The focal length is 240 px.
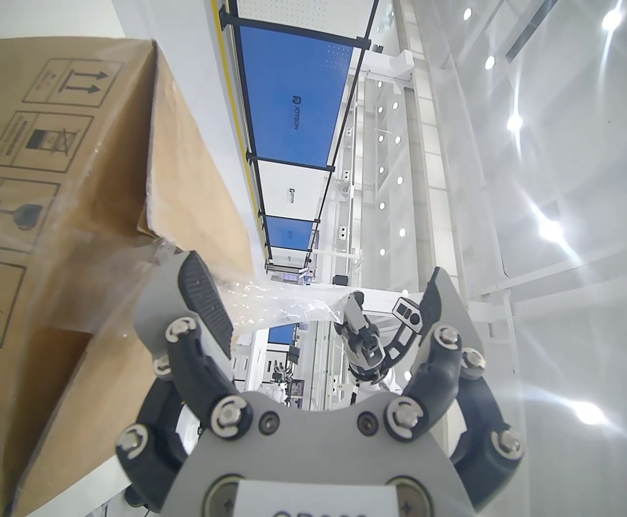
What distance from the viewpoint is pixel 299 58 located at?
1965mm

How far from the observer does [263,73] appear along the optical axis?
209.5 cm

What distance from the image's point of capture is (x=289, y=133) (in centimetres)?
269.1

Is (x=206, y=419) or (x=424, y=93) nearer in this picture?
(x=206, y=419)

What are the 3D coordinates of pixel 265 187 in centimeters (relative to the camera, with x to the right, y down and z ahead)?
(-83.1, -109.7, 357.7)

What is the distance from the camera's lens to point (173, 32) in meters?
1.18

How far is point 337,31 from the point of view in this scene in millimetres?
1753

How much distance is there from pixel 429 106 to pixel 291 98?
26.779ft

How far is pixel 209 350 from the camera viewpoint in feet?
0.27

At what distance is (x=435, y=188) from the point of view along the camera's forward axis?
24.565 feet

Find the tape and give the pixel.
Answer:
(275, 306)

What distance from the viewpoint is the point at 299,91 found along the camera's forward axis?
2240mm

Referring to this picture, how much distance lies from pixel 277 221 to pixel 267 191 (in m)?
0.88

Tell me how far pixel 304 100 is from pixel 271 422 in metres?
2.80

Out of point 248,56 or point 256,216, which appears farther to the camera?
point 256,216

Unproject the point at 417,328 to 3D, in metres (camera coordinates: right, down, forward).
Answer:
(0.148, 0.107, 0.353)

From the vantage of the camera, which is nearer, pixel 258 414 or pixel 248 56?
pixel 258 414

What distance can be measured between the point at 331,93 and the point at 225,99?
3.301ft
